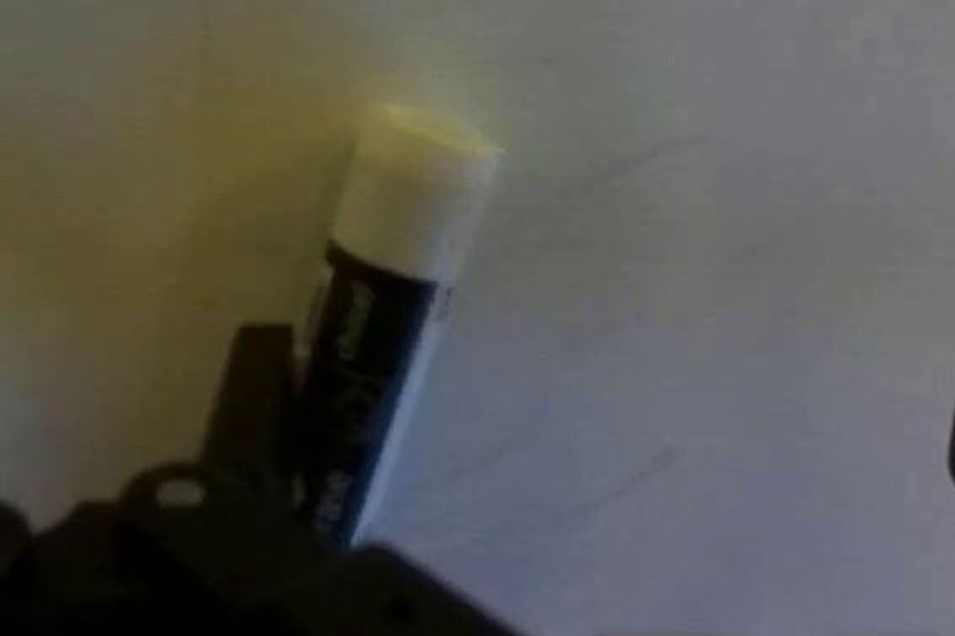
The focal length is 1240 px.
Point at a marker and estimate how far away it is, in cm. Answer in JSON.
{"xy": [426, 161], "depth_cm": 16.5}
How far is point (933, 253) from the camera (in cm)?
19.3
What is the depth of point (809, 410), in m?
0.198
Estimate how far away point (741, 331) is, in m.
0.192
